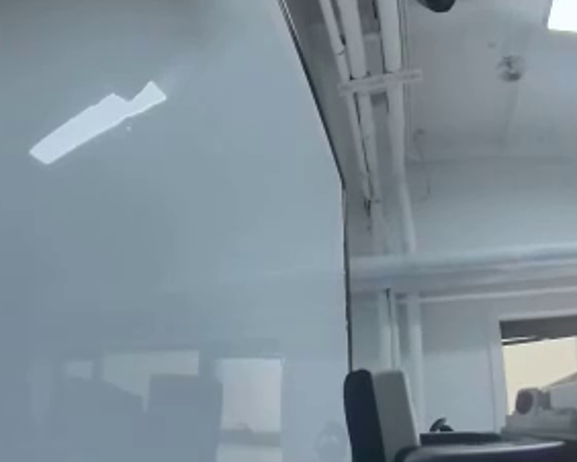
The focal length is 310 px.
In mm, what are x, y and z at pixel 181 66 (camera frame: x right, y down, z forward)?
(-59, -92, 169)

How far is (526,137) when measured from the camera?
2334mm

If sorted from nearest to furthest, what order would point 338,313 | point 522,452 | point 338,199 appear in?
1. point 522,452
2. point 338,313
3. point 338,199

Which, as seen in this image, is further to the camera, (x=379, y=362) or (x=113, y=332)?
(x=379, y=362)

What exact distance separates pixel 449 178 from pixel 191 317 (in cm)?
276.2

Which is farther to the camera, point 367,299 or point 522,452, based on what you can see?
point 367,299

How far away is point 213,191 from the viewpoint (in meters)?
0.185

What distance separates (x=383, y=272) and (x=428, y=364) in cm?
84.3

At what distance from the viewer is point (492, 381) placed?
5.982ft

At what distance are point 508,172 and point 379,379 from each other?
295.2 cm

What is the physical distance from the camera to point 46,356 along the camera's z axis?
76mm

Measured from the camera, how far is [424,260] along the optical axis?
5.996 feet

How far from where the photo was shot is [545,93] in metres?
1.975

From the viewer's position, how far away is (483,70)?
199.6 cm

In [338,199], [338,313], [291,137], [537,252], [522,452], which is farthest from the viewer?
[537,252]

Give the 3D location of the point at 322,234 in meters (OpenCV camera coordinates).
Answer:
(0.047, 0.004, 0.442)

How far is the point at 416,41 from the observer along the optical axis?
1942mm

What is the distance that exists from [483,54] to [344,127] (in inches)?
44.89

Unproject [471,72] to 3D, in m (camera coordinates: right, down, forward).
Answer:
(1.276, -1.240, 2.038)

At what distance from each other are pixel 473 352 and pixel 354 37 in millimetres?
2187

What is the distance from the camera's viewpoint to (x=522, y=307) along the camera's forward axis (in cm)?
200.3

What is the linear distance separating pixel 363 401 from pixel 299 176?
274mm

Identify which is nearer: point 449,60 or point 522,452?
point 522,452
